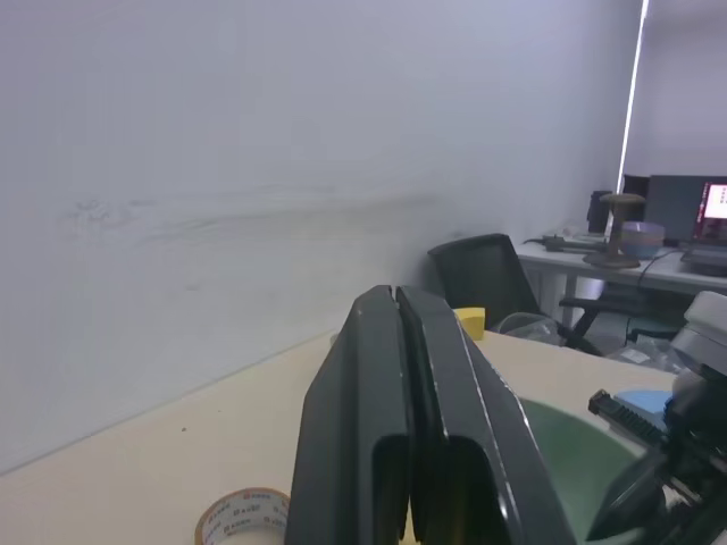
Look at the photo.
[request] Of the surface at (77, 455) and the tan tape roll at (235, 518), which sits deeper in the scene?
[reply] the surface at (77, 455)
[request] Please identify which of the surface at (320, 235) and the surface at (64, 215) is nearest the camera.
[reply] the surface at (64, 215)
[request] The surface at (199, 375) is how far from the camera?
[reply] 24.1 inches
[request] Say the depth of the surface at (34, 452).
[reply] 18.7 inches
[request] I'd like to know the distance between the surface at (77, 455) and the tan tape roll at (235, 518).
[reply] 9.4 inches
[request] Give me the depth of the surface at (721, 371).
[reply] 7.5 inches
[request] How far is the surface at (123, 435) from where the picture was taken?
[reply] 20.5 inches
